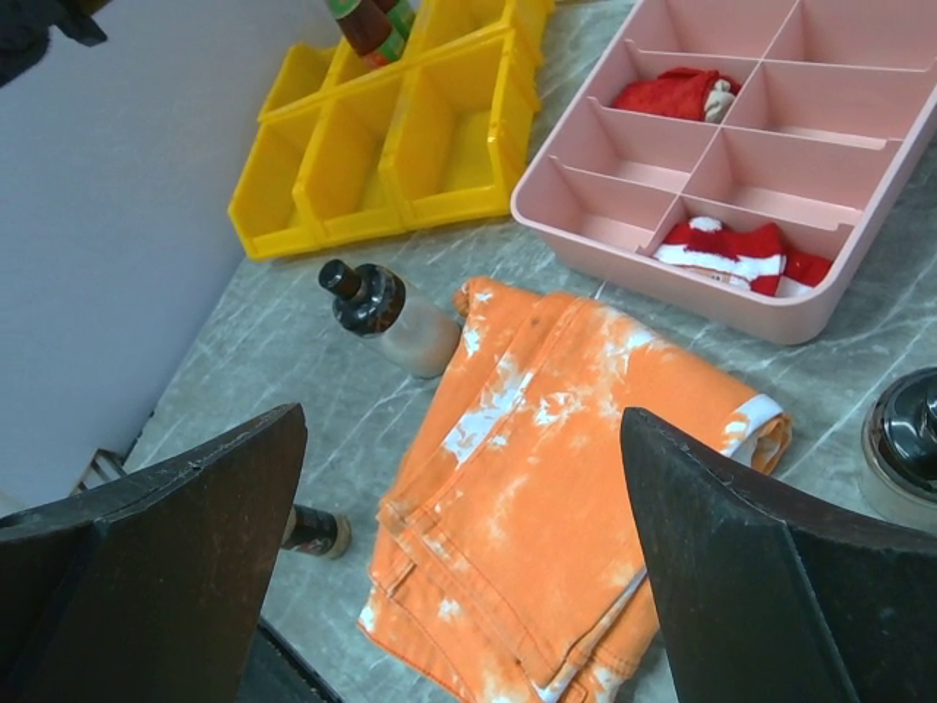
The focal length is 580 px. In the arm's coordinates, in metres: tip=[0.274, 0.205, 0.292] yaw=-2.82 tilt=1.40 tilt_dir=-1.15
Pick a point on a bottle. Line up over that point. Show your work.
Bottle: at (375, 306)
Where the gripper would land: (694, 561)
Error right in the picture ≈ -0.183 m
Error up in the picture ≈ 0.183 m
Picture right, in the arm's axes = (cos(yaw), sin(yaw)) = (cos(-2.82), sin(-2.82)) = (-0.949, -0.316)
Picture up, in the arm's axes = (-sin(yaw), cos(yaw)) = (0.316, -0.949)
Move = error right × picture right + error up × picture up = -0.183 × (-0.949, -0.316) + 0.183 × (0.316, -0.949) = (0.231, -0.116) m
Target = tip + move = (0.274, 0.205) + (0.231, -0.116) = (0.505, 0.089) m
Length of the move = √(0.231² + (-0.116)²) = 0.258 m
Lined up before moving (within 0.02 m)? 0.258 ≥ 0.02, so no
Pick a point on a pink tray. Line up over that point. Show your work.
Pink tray: at (795, 157)
Where the gripper would land: (694, 561)
Error right in the picture ≈ 0.118 m
Error up in the picture ≈ 0.243 m
Picture right, in the arm's axes = (cos(yaw), sin(yaw)) = (cos(-2.82), sin(-2.82)) = (-0.949, -0.316)
Picture up, in the arm's axes = (-sin(yaw), cos(yaw)) = (0.316, -0.949)
Move = error right × picture right + error up × picture up = 0.118 × (-0.949, -0.316) + 0.243 × (0.316, -0.949) = (-0.035, -0.268) m
Target = tip + move = (0.274, 0.205) + (-0.035, -0.268) = (0.239, -0.063) m
Length of the move = √((-0.035)² + (-0.268)²) = 0.270 m
Lined up before moving (within 0.02 m)? 0.270 ≥ 0.02, so no
